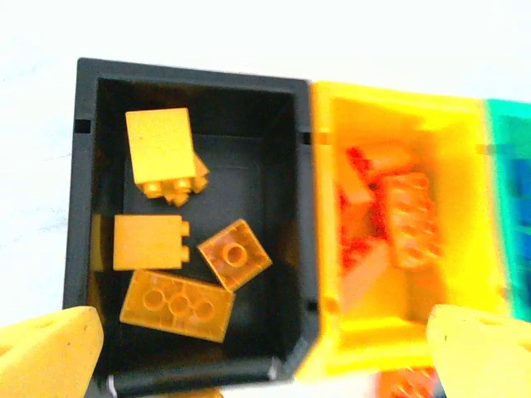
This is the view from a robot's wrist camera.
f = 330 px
Query: Need to know how long the orange lego at <163, 302> is before moving on. (Unit: millimetres) Format: JSON
Result: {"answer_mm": 64}
Query: will need to grip the yellow lego at <148, 240>, how wide is it
(Unit: millimetres) Format: JSON
Result: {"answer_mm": 38}
Query: which one closer to camera, the yellow lego at <148, 240> or the yellow-orange container at <380, 335>? Format: JSON
Result: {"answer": "yellow lego"}
